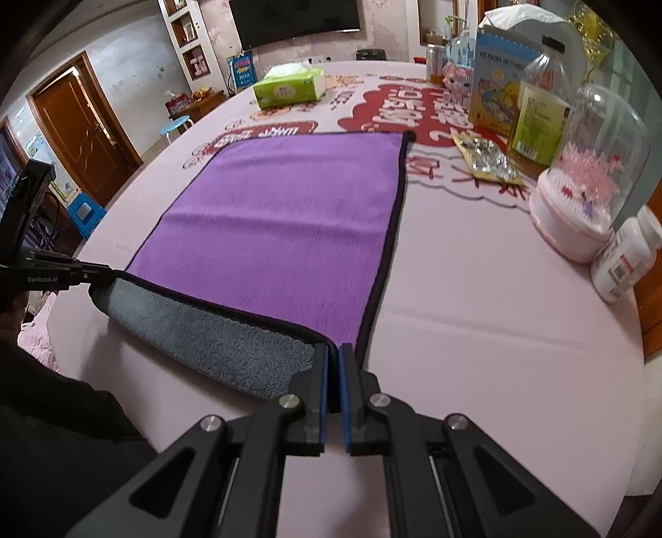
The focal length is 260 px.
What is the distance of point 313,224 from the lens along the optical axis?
8.83 inches

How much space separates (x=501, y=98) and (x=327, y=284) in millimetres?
399

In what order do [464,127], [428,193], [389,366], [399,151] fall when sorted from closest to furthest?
[389,366] < [428,193] < [399,151] < [464,127]

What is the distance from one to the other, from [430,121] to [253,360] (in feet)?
1.368

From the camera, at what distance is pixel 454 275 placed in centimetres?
18.5

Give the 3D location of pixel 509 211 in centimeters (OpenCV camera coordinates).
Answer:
(18.8, -7.8, 21.2)

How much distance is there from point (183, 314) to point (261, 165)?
22.3 centimetres

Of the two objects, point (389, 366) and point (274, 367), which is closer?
point (274, 367)

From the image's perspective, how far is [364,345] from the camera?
0.164 meters

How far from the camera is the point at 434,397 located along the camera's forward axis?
0.143 metres

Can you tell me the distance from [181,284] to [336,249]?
152mm

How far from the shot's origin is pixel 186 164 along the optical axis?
0.363 m

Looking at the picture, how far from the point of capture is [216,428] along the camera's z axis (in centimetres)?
5.9

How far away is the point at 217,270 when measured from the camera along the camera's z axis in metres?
0.215

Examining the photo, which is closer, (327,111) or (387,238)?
(387,238)

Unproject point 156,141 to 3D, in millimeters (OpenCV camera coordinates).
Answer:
(-2530, -2064, 2543)

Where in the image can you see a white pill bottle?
(624,257)

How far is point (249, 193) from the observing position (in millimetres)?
267
